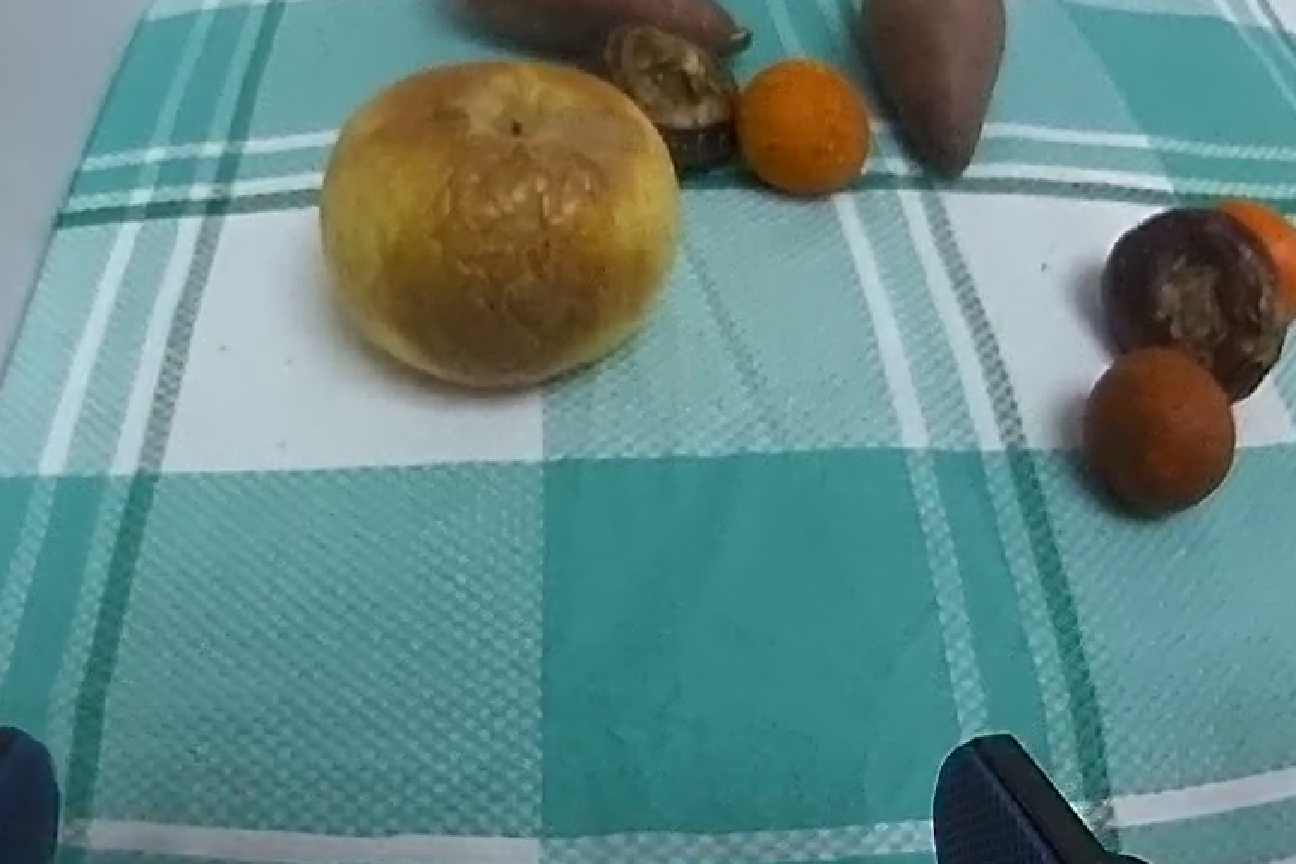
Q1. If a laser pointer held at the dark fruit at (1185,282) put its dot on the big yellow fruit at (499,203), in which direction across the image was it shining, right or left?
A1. left

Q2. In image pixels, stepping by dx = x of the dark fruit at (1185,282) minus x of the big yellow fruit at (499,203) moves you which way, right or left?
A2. right

